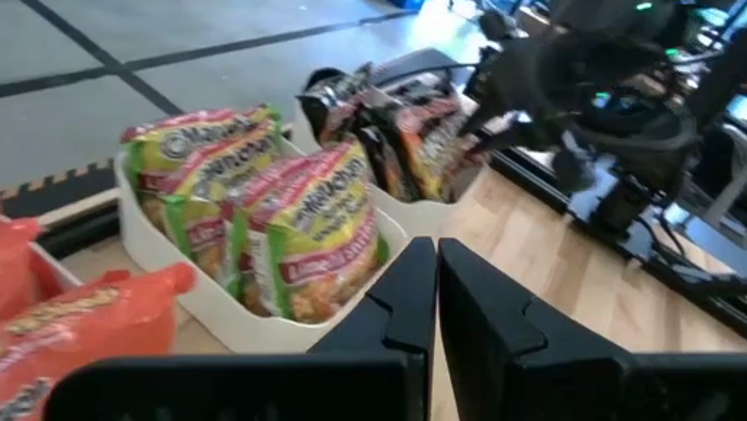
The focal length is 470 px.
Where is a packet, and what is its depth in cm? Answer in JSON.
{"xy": [318, 246], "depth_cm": 29.7}
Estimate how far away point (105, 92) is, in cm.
177.7
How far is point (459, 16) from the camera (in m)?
4.26
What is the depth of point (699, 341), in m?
0.58
